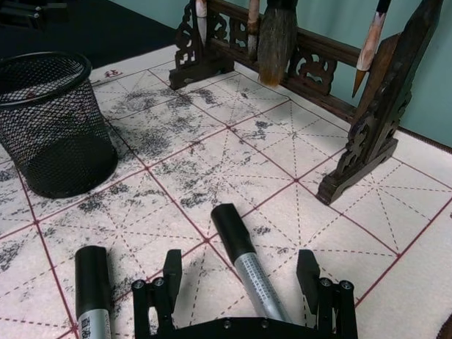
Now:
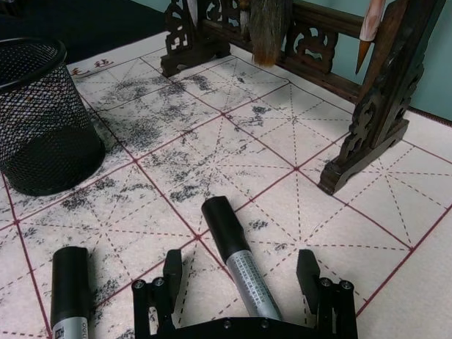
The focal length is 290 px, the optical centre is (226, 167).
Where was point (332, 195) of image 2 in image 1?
[329, 205]
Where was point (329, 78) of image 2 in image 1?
[328, 100]
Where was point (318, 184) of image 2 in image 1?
[316, 195]
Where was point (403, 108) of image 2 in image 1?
[393, 129]
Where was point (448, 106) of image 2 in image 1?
[433, 127]
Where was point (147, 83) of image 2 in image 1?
[156, 94]
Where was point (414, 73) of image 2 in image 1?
[403, 99]
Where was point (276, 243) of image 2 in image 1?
[279, 247]
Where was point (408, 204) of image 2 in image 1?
[396, 215]
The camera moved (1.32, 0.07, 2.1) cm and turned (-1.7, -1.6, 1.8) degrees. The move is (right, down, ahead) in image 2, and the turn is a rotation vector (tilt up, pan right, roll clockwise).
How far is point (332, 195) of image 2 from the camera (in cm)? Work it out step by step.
In image 1: (329, 205)
Lens distortion: small
Without the rotation = (329, 205) rotated by (1.7, 1.6, -1.8) degrees = (339, 193)
Shift in x = 339 - 332 = 7 px, too small to triangulate
Estimated depth ~ 22.2 cm
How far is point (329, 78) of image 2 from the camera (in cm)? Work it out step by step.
In image 1: (328, 100)
Lens distortion: small
Without the rotation = (328, 100) rotated by (1.7, 1.6, -1.8) degrees = (336, 87)
Shift in y = 87 - 78 = 9 px, too small to triangulate
Estimated depth ~ 23.2 cm
